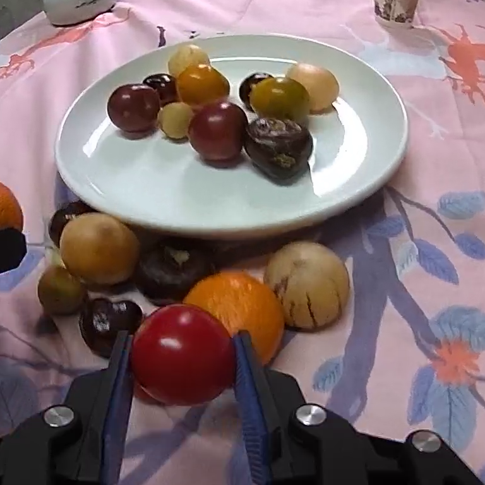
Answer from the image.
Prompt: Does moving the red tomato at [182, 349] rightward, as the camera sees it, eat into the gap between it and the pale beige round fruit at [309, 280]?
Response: yes

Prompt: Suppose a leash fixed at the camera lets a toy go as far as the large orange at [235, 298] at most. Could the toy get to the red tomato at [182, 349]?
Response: yes

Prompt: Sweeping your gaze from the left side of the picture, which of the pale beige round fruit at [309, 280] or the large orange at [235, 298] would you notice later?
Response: the pale beige round fruit

